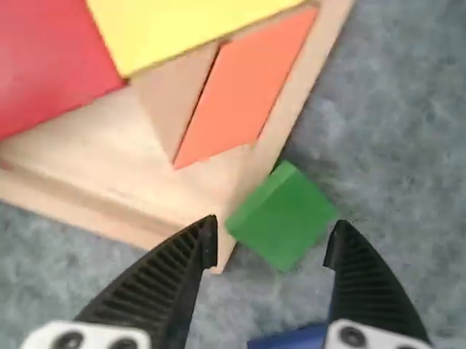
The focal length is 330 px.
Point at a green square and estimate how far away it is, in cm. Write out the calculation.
Position in the image: (283, 215)
Edge pixels: (254, 250), (313, 182)
Apparent span = √((313 - 254)² + (250 - 182)²) = 90 px
Physical span ≈ 3.7 cm
Distance = focal length · physical span / apparent span = 330 · 3.7 / 90 = 13.6 cm
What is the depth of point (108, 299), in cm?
8.5
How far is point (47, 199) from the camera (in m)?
0.141
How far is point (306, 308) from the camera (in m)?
0.163
